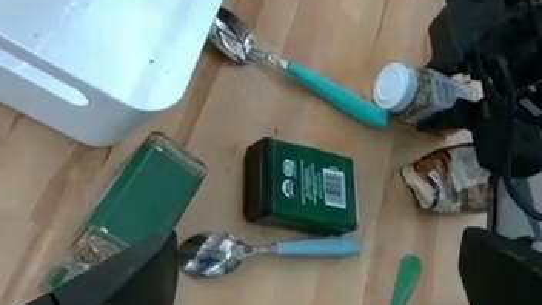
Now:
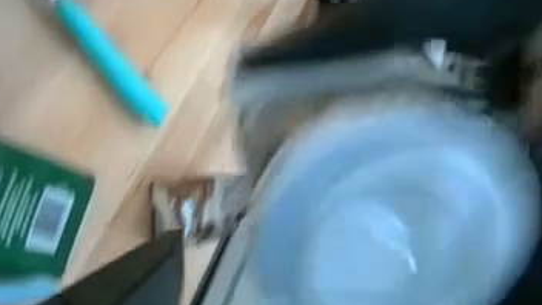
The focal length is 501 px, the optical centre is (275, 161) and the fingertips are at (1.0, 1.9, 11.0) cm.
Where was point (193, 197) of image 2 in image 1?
[437, 169]
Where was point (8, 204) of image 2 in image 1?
[305, 179]
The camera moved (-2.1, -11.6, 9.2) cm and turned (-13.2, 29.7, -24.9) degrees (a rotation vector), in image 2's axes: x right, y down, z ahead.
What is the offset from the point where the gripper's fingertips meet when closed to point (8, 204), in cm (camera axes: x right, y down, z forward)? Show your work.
Same point in image 1: (305, 179)
Lens distortion: small
With the camera's turn undone = (305, 179) rotated by (13.2, -29.7, 24.9) degrees = (49, 9)
Shift in y = 9 - 204 = -195 px
Pixels from centre = 9 - 161 = -152 px
Depth = (focal length * move down - pixels from centre * move ahead) / shift = (501 * (-11.6) - (-152) * 9.2) / (-195) = (-5811.6 - (-1398.4)) / (-195) = -4413.2 / (-195) = 22.6 cm
Right of the camera ~ -12.2 cm
Down from the camera ~ 1.9 cm
Offset = (right, down, depth) - fingertips = (-12.2, 1.9, 22.6) - (1.0, 1.9, 11.0) = (-13.2, 0.0, 11.6) cm
Would the fingertips close on that exact spot? no
